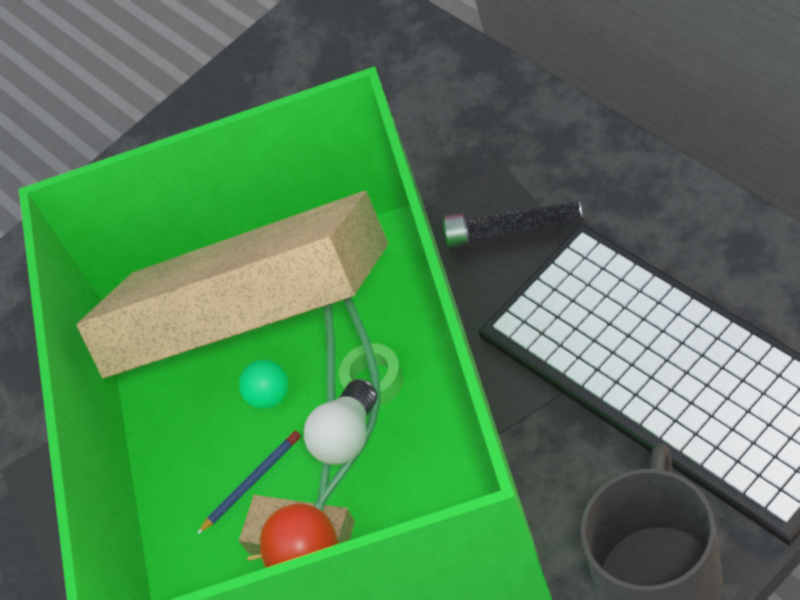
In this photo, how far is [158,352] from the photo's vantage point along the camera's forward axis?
1.170m

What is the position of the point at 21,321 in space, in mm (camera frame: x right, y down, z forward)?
(-337, 19, 1390)

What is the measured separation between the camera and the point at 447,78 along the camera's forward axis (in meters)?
1.437

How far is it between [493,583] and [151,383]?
1.251 ft

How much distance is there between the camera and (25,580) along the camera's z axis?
4.068 ft

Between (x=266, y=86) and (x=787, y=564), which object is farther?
(x=266, y=86)

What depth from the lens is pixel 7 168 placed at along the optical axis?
2.354m

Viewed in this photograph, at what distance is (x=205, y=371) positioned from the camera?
4.298ft

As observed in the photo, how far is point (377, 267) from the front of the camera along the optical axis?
4.363ft

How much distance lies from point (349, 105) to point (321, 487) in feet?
1.004

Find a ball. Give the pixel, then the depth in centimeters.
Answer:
[263, 384], 124.5 centimeters

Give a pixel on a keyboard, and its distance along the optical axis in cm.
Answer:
(664, 372), 119.2 cm

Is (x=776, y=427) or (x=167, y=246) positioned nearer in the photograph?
(x=776, y=427)

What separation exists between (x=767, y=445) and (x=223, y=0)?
5.036ft

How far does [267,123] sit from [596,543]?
16.57 inches

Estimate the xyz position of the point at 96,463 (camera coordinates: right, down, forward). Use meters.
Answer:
(-0.229, 0.123, 1.176)

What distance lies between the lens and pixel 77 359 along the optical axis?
1.221m

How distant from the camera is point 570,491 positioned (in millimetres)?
1175

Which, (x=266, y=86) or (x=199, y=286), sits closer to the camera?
(x=199, y=286)
